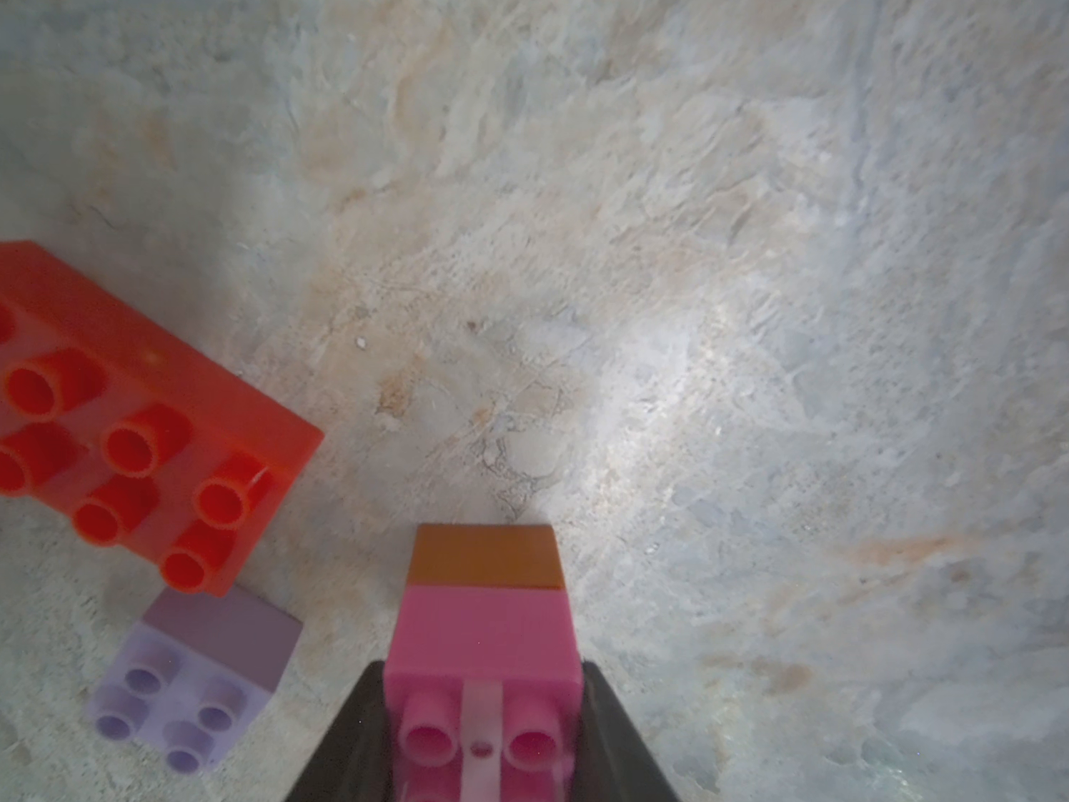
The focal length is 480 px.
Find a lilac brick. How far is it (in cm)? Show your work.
Position in the image: (194, 674)
Endpoints: (128, 636), (258, 712)
Size in pixels = sqrt((258 - 128)**2 + (712 - 636)**2) = 151 px
Actual size ~ 3.0 cm
Depth = focal length * actual size / size in pixels = 480 * 3.0 / 151 = 9.5 cm
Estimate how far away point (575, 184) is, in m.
0.081
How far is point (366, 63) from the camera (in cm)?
7.4
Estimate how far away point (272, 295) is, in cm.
8.5
